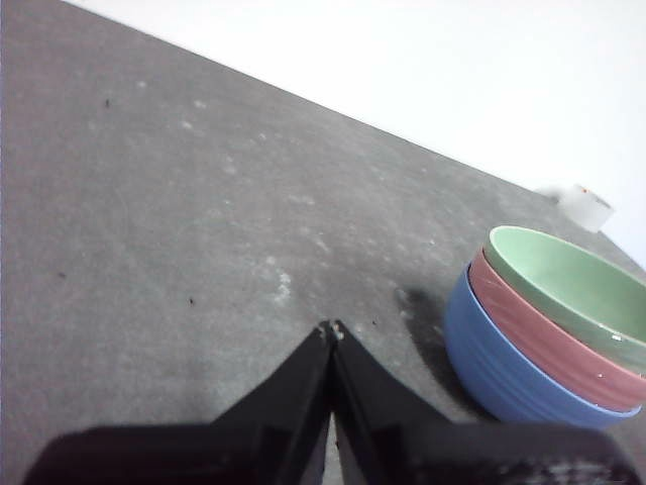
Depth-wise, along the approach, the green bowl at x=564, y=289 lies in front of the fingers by 24 cm.
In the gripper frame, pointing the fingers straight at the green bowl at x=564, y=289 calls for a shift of 20 cm to the right and 10 cm down.
